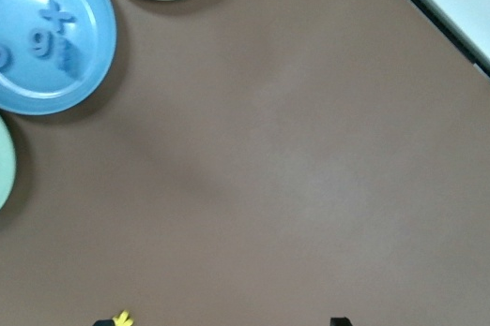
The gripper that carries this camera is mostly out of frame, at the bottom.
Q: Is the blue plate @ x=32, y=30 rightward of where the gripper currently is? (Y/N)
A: N
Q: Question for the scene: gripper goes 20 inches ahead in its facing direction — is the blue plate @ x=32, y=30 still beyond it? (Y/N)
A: N
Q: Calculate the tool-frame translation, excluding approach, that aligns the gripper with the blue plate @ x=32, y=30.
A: left 9.7 inches and up 8.7 inches
